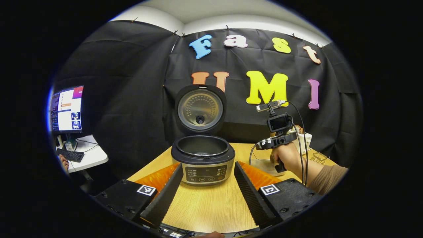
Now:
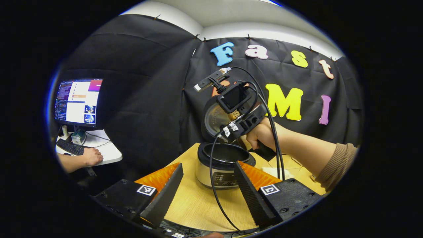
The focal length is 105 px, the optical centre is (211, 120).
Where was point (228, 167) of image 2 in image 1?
[203, 161]
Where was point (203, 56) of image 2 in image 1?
[182, 50]
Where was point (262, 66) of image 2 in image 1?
[241, 54]
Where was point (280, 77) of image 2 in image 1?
[262, 63]
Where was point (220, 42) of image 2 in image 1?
[198, 36]
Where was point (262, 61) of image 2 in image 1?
[241, 50]
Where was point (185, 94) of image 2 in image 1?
[165, 90]
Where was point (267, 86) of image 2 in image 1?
[248, 73]
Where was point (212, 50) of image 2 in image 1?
[190, 44]
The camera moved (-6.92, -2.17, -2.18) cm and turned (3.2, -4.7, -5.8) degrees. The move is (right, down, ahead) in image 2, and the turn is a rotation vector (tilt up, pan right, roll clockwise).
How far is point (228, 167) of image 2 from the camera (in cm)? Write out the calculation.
Match in image 1: (203, 161)
Lens distortion: too large to triangulate
Estimated depth ≈ 27.0 cm
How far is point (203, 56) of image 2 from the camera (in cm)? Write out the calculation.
Match in image 1: (182, 50)
Lens distortion: too large to triangulate
Estimated depth ≈ 94.0 cm
